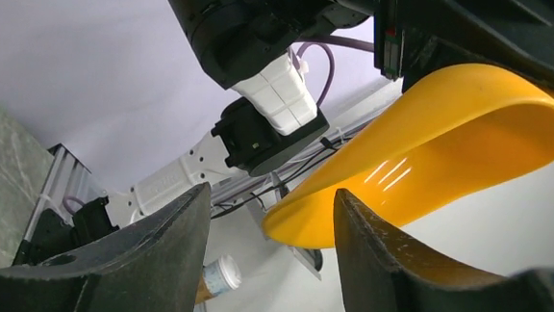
Looking at the image, is the scoop bowl at column 461, row 137 situated on the gripper's left or right? Right
Along the approach direction, how far is the scoop bowl at column 461, row 137 past the fingertips? 3.0 centimetres
